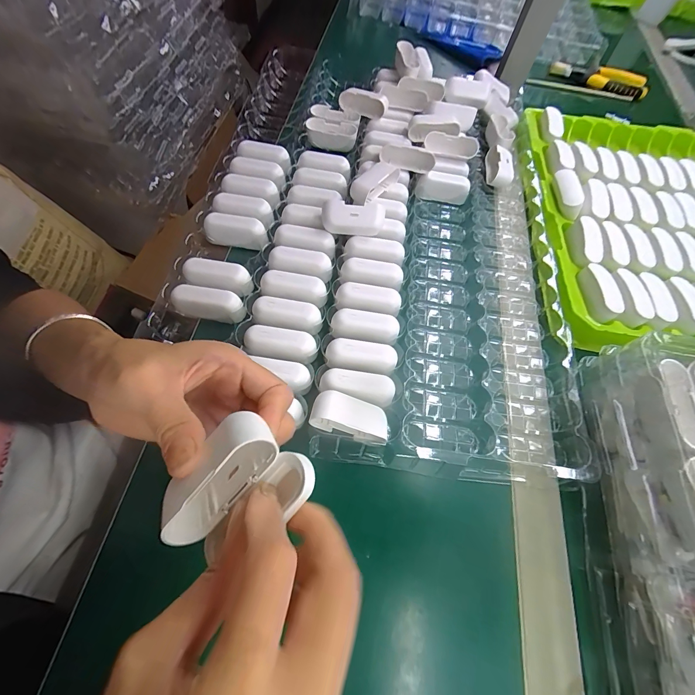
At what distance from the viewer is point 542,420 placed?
11.79 inches

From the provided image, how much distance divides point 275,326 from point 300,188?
0.582 feet

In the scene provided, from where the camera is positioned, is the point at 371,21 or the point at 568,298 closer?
the point at 568,298

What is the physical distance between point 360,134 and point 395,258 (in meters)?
0.212

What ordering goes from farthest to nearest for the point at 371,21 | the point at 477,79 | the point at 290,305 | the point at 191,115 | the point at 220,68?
the point at 220,68
the point at 191,115
the point at 371,21
the point at 477,79
the point at 290,305

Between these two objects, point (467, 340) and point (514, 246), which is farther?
point (514, 246)

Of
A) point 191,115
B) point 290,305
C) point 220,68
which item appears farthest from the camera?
point 220,68

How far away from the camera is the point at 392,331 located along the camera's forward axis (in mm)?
304

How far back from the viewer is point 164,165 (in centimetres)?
79.2

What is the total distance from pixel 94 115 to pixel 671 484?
3.041 feet

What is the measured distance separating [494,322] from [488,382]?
6.9cm

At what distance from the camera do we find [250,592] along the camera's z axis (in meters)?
0.107

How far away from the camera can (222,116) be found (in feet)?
2.988

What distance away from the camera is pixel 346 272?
12.97 inches

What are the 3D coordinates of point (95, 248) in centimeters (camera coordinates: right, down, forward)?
(-58.9, -23.1, 77.7)

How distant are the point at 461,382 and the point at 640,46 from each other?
0.940m

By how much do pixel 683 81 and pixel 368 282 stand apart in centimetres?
88.1

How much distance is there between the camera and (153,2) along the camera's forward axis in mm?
627

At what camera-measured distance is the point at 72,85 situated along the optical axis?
22.29 inches

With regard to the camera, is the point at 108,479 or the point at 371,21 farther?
the point at 371,21

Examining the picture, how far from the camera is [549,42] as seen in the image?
589 mm

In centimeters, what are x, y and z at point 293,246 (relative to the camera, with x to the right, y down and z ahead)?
(-5.5, -10.2, 33.7)

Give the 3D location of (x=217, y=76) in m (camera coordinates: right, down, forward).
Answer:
(-0.362, -0.754, 0.924)
